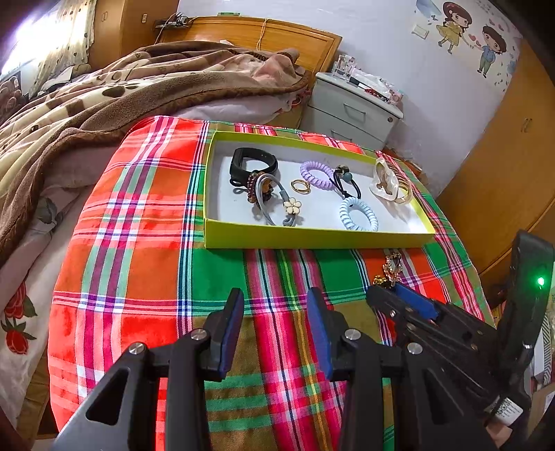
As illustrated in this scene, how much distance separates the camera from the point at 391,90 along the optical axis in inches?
30.96

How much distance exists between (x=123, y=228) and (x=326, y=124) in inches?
35.44

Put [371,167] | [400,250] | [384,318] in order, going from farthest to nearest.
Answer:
[371,167], [400,250], [384,318]

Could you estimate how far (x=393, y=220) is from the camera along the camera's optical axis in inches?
10.28

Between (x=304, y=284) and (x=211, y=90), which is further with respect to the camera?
(x=211, y=90)

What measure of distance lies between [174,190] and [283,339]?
0.171 m

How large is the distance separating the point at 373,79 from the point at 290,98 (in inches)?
18.17

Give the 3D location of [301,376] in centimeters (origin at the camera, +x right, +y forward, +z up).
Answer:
(1.9, 12.5, -9.6)

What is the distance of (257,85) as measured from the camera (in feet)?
1.681

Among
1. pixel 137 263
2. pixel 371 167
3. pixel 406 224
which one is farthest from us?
pixel 371 167

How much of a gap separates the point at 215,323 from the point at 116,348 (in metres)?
0.088

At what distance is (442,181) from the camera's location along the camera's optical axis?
42.44 inches

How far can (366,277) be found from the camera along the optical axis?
7.57 inches

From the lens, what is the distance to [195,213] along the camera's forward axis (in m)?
0.186

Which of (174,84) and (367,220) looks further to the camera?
(174,84)

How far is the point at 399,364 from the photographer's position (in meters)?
0.062

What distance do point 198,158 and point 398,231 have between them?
271 millimetres

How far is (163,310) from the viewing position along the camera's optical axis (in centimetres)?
12.7

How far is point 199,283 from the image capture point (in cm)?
14.8

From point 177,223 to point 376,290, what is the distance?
18.1cm

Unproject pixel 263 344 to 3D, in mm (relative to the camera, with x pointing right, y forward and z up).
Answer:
(-8, 133, -72)

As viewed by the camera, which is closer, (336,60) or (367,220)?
(367,220)

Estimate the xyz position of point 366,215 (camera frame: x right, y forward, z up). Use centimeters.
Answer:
(11.3, 24.4, 2.8)
